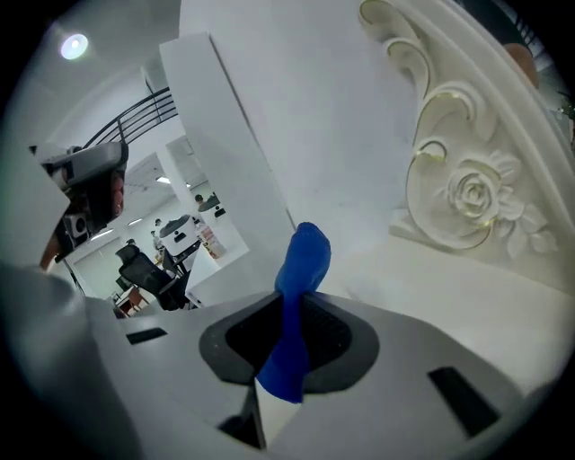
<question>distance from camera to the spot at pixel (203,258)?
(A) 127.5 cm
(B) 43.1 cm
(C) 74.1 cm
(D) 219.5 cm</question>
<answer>(C)</answer>
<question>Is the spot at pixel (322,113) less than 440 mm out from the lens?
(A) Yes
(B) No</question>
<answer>(A)</answer>
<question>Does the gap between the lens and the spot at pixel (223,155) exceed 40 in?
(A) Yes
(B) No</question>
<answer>(B)</answer>
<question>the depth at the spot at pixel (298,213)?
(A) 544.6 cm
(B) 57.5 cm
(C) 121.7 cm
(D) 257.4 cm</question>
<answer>(B)</answer>
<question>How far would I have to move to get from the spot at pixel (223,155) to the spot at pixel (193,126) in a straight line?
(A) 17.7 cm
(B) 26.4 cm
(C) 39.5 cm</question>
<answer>(A)</answer>
